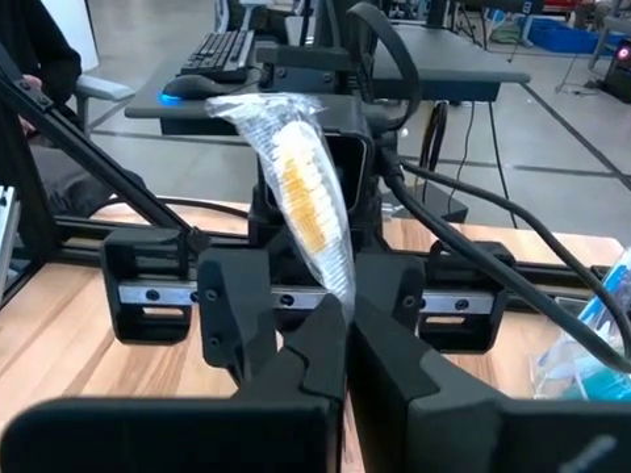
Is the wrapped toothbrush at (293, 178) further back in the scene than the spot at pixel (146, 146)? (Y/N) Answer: N.
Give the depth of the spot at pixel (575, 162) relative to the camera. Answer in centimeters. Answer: 297.3 centimeters.
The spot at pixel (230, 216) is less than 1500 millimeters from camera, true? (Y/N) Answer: Y.
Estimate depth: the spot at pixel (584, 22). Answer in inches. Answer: 193.3 inches.
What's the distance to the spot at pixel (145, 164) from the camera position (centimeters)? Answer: 255.4 centimeters.
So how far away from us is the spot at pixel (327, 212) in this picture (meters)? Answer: 0.119 meters.
